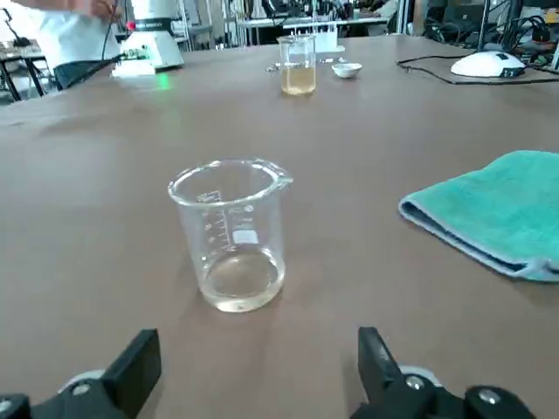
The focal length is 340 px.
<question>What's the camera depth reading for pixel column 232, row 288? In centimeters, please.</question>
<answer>About 19.5 cm.</answer>
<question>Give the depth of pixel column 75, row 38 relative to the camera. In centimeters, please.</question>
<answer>About 139.1 cm.</answer>
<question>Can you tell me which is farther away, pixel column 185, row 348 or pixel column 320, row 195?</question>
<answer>Pixel column 320, row 195.</answer>
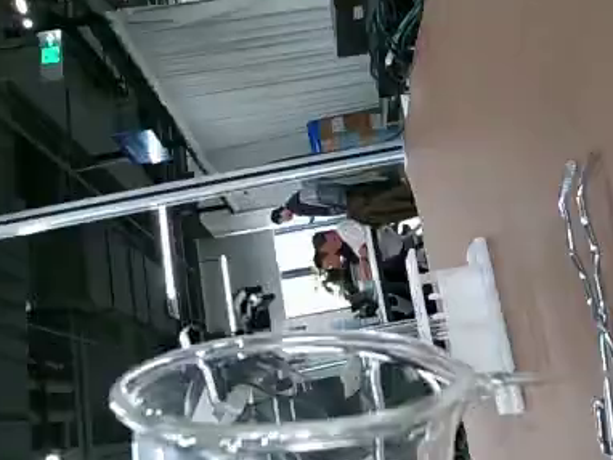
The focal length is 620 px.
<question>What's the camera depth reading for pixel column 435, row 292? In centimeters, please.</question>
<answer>About 80.1 cm.</answer>
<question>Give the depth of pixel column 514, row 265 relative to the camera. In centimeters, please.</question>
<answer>About 64.6 cm.</answer>
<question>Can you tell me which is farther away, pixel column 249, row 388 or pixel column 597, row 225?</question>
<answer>Pixel column 597, row 225.</answer>
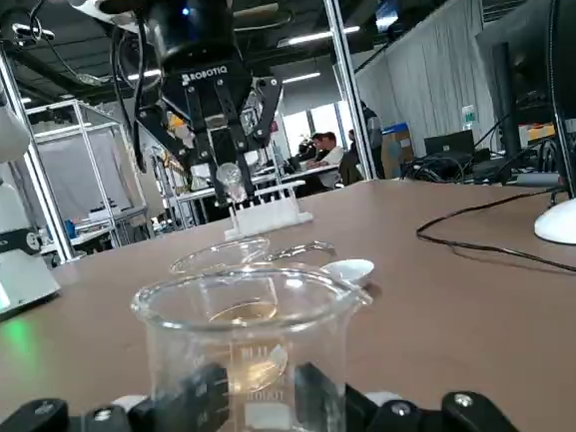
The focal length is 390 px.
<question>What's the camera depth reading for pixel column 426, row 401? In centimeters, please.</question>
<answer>About 22.4 cm.</answer>
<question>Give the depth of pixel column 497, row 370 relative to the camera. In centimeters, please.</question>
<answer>About 23.6 cm.</answer>
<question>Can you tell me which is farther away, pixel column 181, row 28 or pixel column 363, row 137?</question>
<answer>Pixel column 363, row 137.</answer>
